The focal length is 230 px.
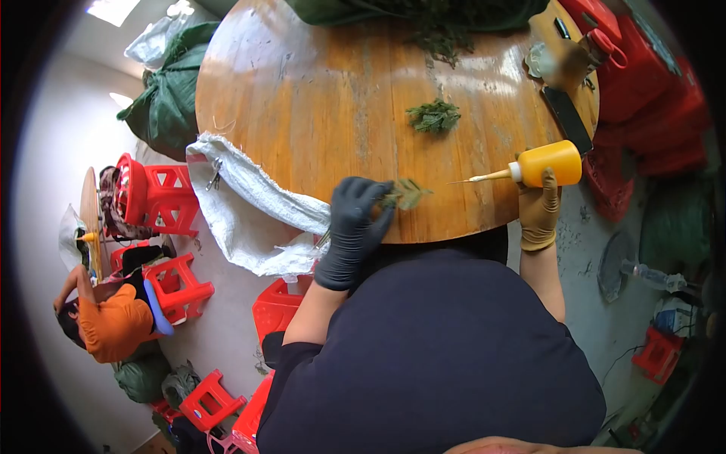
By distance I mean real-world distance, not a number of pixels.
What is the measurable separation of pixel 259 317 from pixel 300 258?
473 mm

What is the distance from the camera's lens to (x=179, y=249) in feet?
4.612

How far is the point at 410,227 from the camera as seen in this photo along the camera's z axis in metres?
0.384

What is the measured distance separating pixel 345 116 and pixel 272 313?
66.2 centimetres

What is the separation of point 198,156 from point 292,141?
0.284 metres

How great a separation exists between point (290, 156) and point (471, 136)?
334 millimetres

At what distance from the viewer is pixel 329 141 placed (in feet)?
1.298

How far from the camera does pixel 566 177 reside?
0.795 feet

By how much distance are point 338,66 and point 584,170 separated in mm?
1332

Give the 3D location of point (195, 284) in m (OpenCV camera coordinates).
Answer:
(-1.214, 0.409, 1.209)

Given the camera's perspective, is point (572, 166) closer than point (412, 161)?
Yes

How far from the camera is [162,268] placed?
1.177 meters

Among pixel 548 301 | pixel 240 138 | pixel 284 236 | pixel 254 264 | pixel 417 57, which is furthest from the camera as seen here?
pixel 284 236

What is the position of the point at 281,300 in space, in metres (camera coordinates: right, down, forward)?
(-0.318, 0.259, 0.728)

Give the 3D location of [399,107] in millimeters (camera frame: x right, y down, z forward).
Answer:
(46, -209, 375)

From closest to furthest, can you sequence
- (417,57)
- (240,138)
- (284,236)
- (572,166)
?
(572,166), (417,57), (240,138), (284,236)

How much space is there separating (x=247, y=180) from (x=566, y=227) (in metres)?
1.479

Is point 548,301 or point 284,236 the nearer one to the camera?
point 548,301

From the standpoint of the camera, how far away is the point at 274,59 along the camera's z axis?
404mm

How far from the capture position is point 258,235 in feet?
2.106

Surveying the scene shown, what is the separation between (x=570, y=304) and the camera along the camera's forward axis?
111.6cm

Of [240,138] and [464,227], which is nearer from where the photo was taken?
[464,227]

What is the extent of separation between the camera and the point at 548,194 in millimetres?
257
